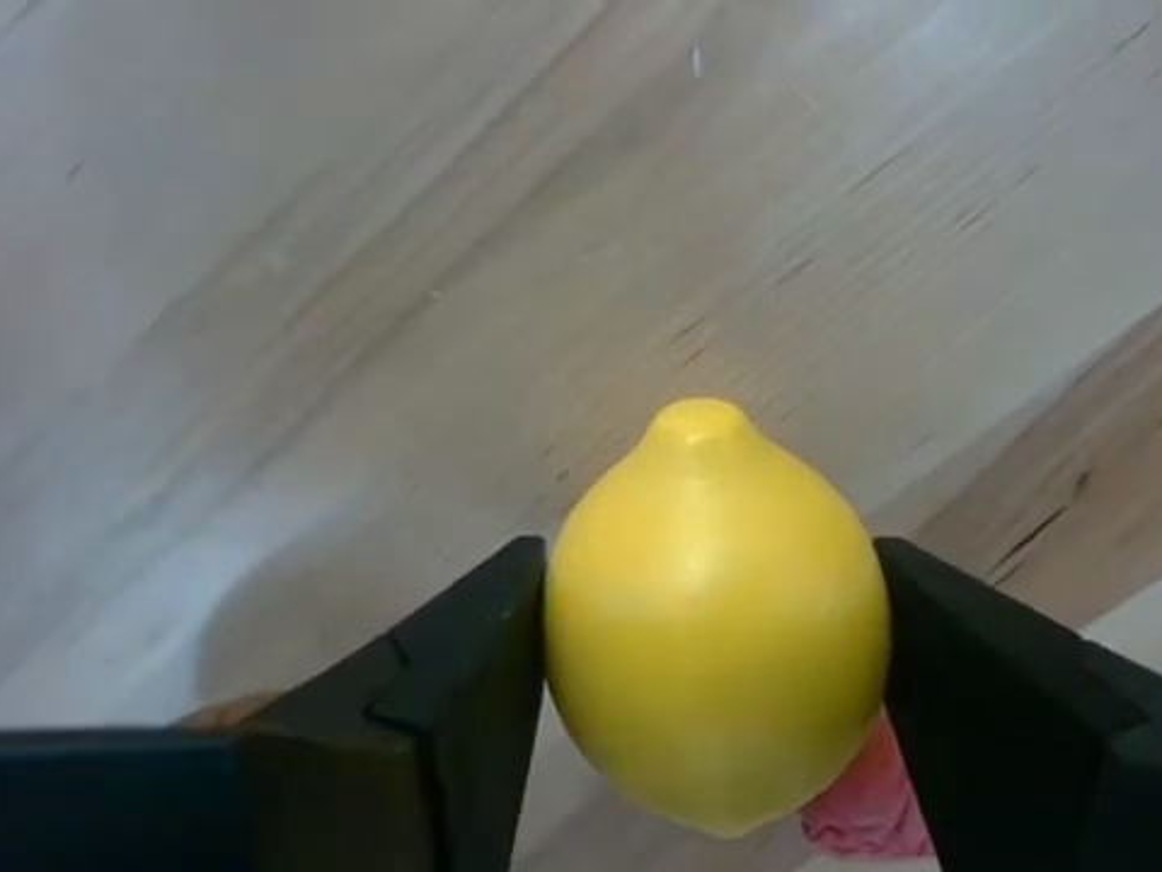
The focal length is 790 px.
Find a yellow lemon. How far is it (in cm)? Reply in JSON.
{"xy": [715, 616], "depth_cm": 8.3}
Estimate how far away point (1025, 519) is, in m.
0.123
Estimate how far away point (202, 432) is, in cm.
10.6
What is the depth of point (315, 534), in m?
0.113
